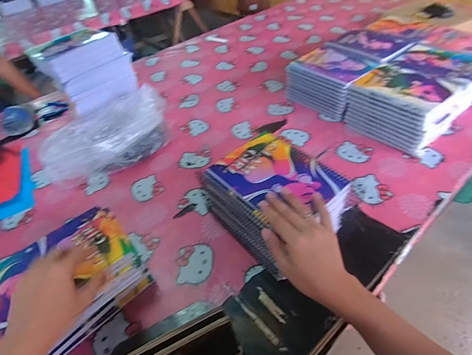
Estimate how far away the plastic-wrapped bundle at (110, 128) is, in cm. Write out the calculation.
Opposite edges: (42, 168), (164, 110)
Real size ≈ 35.3 cm
Apparent size = √((164 - 42)² + (168 - 110)²) = 135 px
Focal length ≈ 280 px
Distance from the camera = focal length × real size / apparent size = 280 × 35.3 / 135 = 73.2 cm
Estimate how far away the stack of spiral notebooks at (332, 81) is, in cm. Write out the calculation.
Opposite edges: (287, 97), (377, 64)
Real size ≈ 27.7 cm
Apparent size = √((377 - 287)² + (97 - 64)²) = 96 px
Distance from the camera = focal length × real size / apparent size = 280 × 27.7 / 96 = 80.8 cm
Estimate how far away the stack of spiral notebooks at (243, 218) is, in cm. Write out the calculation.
Opposite edges: (250, 140), (336, 231)
Real size ≈ 23.1 cm
Apparent size = √((336 - 250)² + (231 - 140)²) = 125 px
Distance from the camera = focal length × real size / apparent size = 280 × 23.1 / 125 = 51.7 cm
